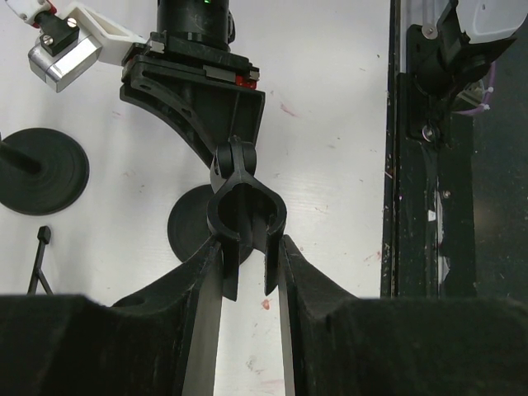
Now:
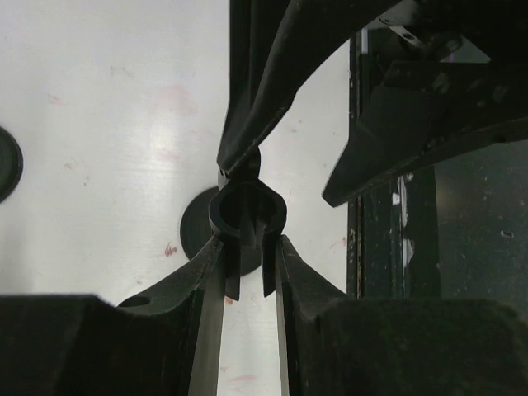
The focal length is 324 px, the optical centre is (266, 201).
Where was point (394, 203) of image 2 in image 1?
[430, 219]
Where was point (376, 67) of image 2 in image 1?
[414, 86]
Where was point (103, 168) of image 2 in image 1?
[156, 177]
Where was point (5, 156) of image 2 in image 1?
[75, 164]
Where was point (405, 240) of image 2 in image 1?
[440, 257]
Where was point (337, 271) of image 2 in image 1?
[370, 283]
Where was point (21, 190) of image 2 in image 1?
[86, 195]
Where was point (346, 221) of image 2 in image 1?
[380, 235]
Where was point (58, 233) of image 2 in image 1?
[115, 235]
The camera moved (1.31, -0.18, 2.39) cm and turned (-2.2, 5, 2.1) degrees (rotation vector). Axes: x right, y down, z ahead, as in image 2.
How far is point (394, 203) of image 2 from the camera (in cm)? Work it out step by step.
Same point in image 1: (430, 219)
Lens distortion: small
With the camera's turn undone = (430, 219) rotated by (2.2, -5, -2.1) degrees = (396, 201)
Disparity in x = 396 - 394 = 2 px, too small to triangulate
Depth: about 47.5 cm
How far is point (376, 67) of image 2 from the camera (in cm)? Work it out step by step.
Same point in image 1: (414, 86)
Lens distortion: small
With the camera's turn undone = (414, 86) rotated by (2.2, -5, -2.1) degrees = (379, 71)
Disparity in y = 71 - 67 = 4 px, too small to triangulate
Depth: about 50.1 cm
